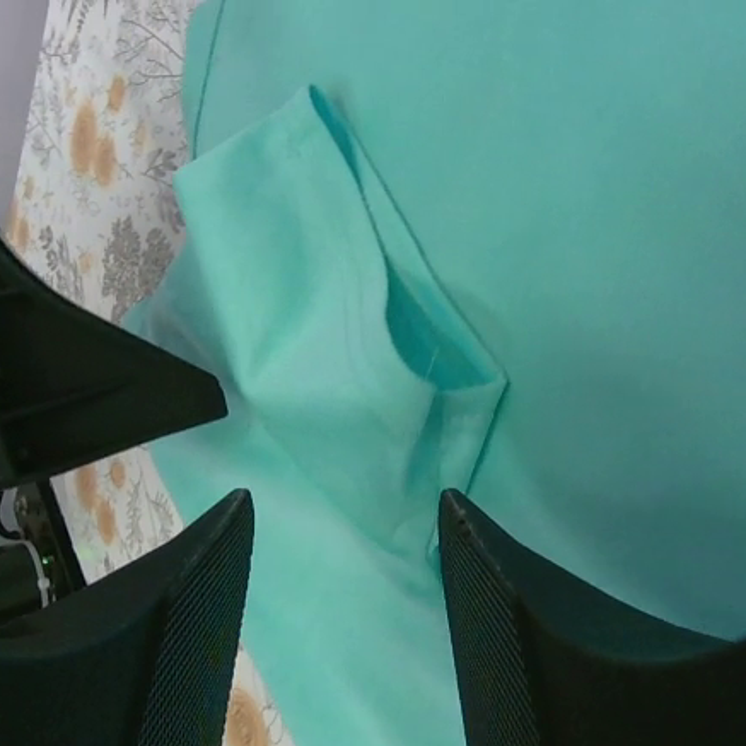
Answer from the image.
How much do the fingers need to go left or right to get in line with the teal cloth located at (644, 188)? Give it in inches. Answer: 2.8 inches right
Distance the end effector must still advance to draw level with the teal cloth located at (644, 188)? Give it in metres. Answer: around 0.062 metres
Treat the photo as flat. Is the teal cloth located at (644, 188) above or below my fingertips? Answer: above
